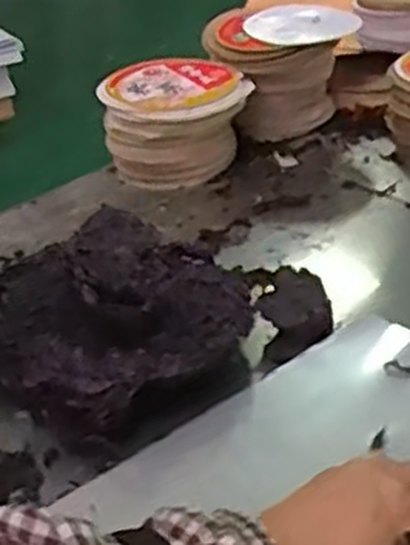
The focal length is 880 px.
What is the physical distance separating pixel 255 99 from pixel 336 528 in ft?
2.00

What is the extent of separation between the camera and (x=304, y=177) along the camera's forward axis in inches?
37.64

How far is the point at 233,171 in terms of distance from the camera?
97.7 cm

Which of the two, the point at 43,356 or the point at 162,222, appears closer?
the point at 43,356

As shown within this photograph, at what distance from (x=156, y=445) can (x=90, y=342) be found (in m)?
0.09

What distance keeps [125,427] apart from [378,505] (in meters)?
0.22

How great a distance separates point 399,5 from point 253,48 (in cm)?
28.9

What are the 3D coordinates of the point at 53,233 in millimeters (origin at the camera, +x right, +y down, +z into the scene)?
(-159, -42, 924)

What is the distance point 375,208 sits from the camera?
90.1 centimetres

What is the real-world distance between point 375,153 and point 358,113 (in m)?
0.11

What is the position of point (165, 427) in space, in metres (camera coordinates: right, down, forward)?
(-0.029, 0.113, 0.650)

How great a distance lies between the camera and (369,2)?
1.15 meters

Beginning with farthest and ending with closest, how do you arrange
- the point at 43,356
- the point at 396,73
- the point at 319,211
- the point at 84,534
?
the point at 396,73 → the point at 319,211 → the point at 43,356 → the point at 84,534

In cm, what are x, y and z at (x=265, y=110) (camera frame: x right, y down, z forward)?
(7.1, -18.9, 100.8)

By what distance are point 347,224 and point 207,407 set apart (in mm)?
299

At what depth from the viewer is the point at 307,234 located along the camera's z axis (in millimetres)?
863

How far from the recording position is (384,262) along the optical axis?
0.85 m

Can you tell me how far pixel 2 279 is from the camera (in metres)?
0.79

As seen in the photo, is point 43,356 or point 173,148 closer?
point 43,356

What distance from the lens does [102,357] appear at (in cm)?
64.2

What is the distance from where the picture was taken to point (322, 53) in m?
0.99

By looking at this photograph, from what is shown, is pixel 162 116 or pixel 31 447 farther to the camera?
pixel 162 116

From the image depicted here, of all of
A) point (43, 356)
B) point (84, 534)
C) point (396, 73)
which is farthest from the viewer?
point (396, 73)
